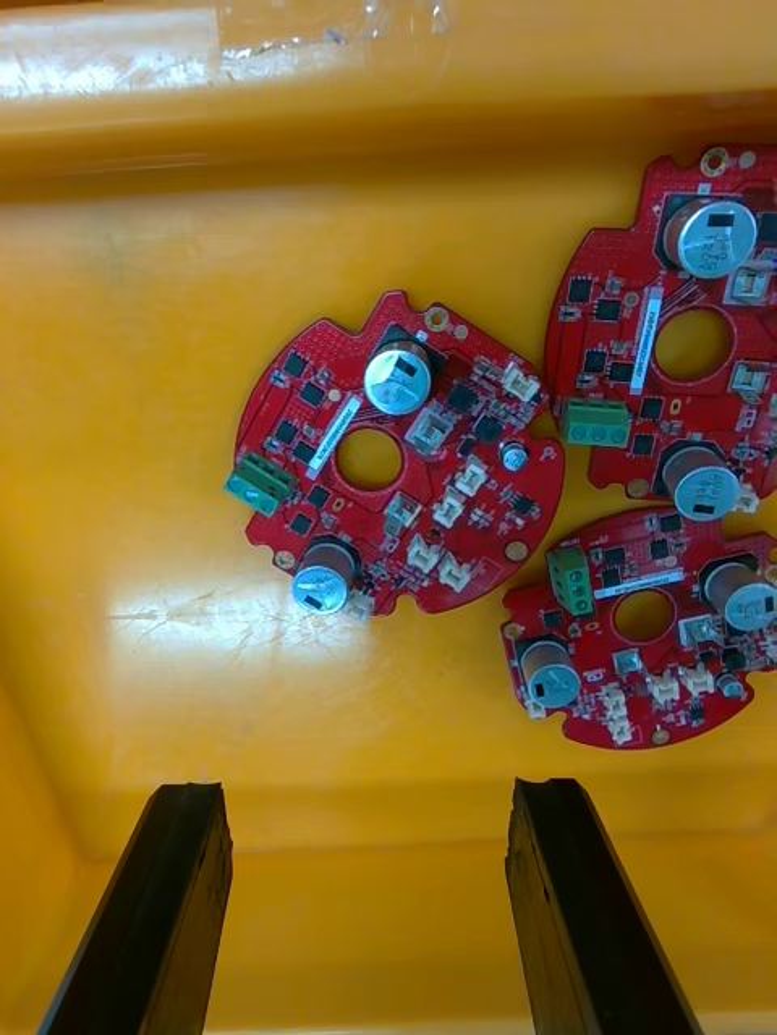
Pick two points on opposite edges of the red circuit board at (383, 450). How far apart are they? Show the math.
Physical size ≈ 9.2 cm
Endpoints: (265, 372), (533, 550)
Apparent size = √((533 − 265)² + (550 − 372)²) = 322 px
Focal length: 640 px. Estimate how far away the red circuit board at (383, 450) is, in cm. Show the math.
Depth = focal length × physical size / apparent size = 640 × 9.2 / 322 = 18.3 cm
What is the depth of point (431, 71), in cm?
8.8
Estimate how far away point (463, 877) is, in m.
0.268
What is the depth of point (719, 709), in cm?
21.7
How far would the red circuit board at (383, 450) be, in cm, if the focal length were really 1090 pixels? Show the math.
Depth = focal length × physical size / apparent size = 1090 × 9.2 / 322 = 31.1 cm
